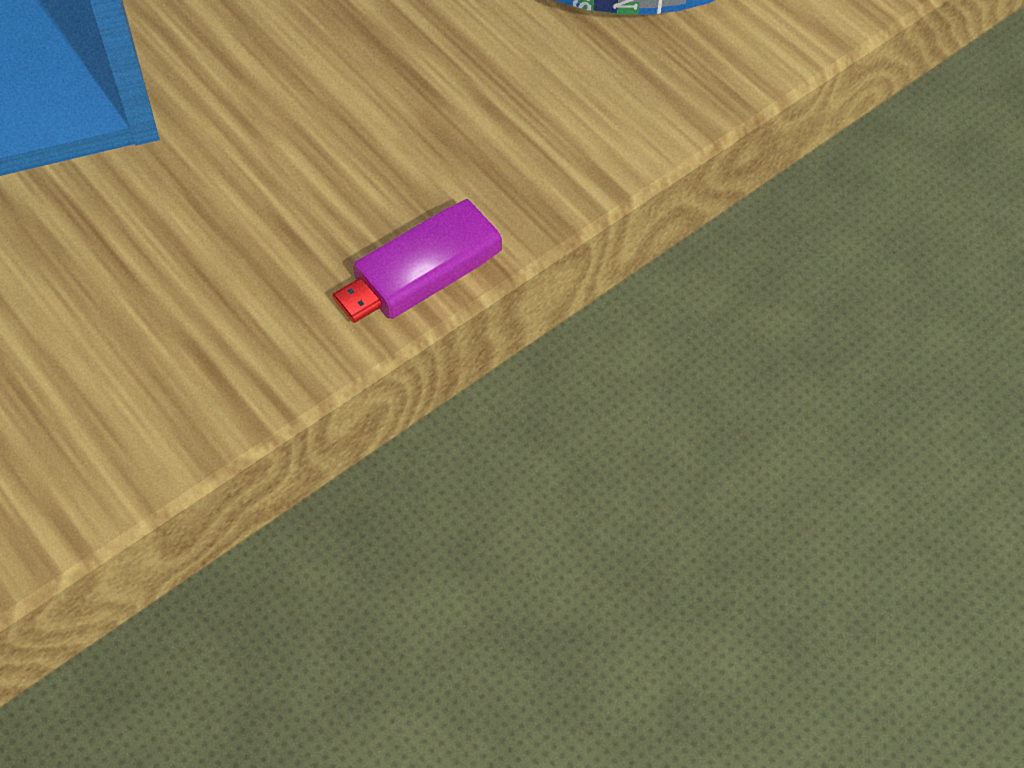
The point at (x=813, y=621) further away than the point at (x=564, y=194)?
1. Yes
2. No
Answer:
1.
Estimate, in the real 3D scene, the distance from the plug seen at (x=419, y=262) to the point at (x=564, y=194).
1. 5.6 cm
2. 3.9 cm
Answer:
2.
please estimate depth for the plug seen at (x=419, y=262)
1. 59.2 cm
2. 30.5 cm
Answer:
2.
What's the z-distance of the point at (x=3, y=111) from the camera?
1. 79.0 cm
2. 32.7 cm
3. 50.8 cm
4. 122.9 cm
Answer:
2.
What's the z-distance of the point at (x=364, y=267) from the camera?
1. 135.1 cm
2. 30.4 cm
3. 284.5 cm
4. 64.1 cm
Answer:
2.
